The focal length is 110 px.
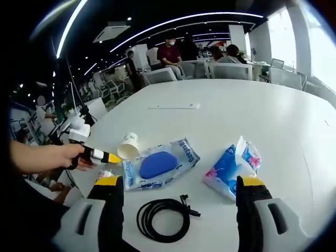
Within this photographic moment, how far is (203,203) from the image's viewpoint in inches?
8.06

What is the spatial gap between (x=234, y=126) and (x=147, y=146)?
0.340 metres

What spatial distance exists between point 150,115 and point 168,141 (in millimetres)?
256

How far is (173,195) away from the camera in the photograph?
236 millimetres

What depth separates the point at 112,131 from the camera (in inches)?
21.55

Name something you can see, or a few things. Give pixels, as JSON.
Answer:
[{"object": "ceiling air-conditioning vent", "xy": [111, 33]}]

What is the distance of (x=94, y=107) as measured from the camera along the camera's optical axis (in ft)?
6.020

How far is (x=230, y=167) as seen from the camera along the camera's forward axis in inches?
8.82

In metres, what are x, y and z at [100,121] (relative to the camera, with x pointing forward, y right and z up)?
(0.724, -0.604, 0.051)

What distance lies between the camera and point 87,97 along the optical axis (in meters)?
3.317

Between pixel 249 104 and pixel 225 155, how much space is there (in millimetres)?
392

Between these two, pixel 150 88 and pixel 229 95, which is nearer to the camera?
pixel 229 95

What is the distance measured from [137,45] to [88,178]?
210.22 inches

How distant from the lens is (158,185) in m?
0.261

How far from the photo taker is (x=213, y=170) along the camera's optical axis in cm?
24.4

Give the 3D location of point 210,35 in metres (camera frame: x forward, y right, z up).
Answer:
(3.804, 1.636, 4.505)

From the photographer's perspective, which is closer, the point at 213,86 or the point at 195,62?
the point at 213,86

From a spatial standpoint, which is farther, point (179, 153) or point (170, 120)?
point (170, 120)
